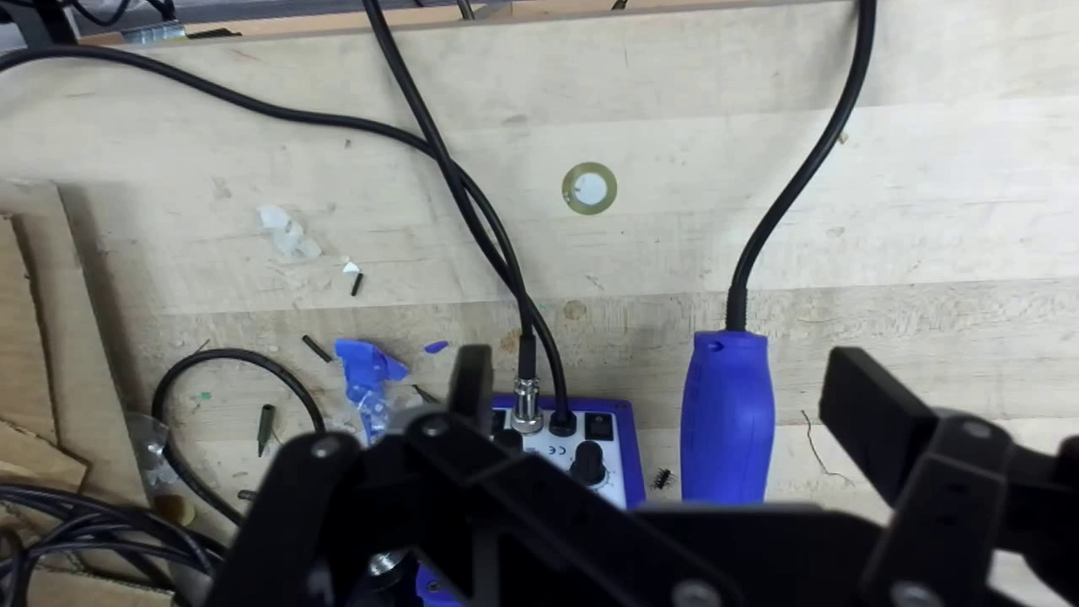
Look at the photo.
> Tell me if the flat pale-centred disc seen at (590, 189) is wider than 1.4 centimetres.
Yes
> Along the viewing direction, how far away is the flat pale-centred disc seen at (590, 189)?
Approximately 30.4 centimetres.
